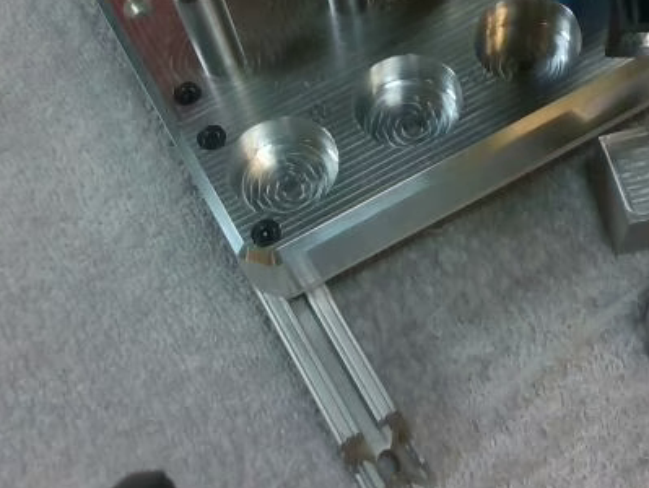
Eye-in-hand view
Please identify which of the point at (85, 74) and the point at (373, 233) is nearest the camera.

The point at (373, 233)

Please identify which of the point at (332, 126) and the point at (65, 64) is nearest the camera.

The point at (332, 126)

Please identify which of the point at (428, 173) and the point at (10, 319) is nearest the camera.

The point at (428, 173)

I want to know how far the point at (334, 155) is from the camera. Use m.

0.342 metres

Distance between the point at (10, 319) and the point at (334, 155) please
Use m.

0.146 metres

What is the Euclidean distance between the point at (85, 74) and the point at (373, 233)? Use m.

0.167 metres

